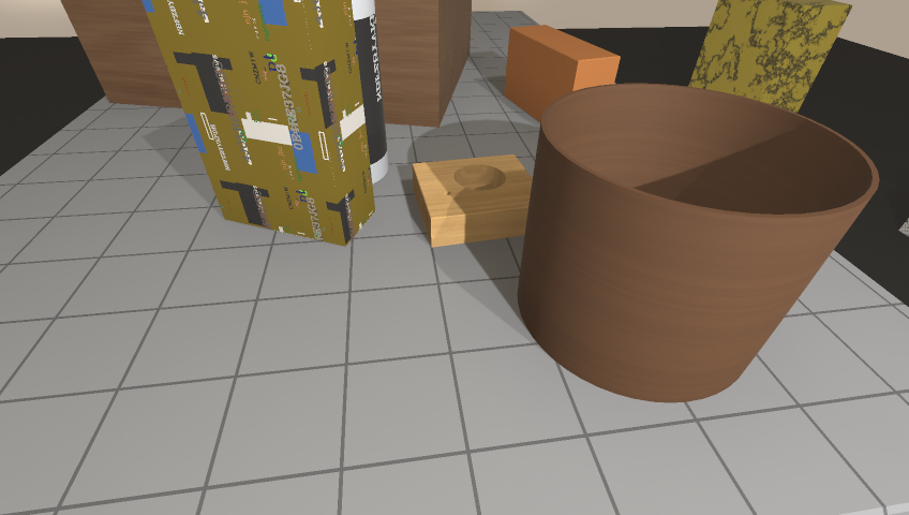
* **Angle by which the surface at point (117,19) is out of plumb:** 0°
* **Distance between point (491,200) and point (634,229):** 131 millimeters
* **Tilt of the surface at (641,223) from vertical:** 0°
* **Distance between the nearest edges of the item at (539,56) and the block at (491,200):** 85 millimeters
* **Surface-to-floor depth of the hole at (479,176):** 15 millimeters
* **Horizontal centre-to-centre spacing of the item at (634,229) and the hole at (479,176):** 119 millimeters
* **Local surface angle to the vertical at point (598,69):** 0°
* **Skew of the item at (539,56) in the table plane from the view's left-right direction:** 69°
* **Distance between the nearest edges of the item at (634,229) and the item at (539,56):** 138 millimeters
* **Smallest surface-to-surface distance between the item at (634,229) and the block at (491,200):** 13 millimeters
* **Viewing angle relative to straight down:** 51°
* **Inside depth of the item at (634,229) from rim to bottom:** 86 millimeters
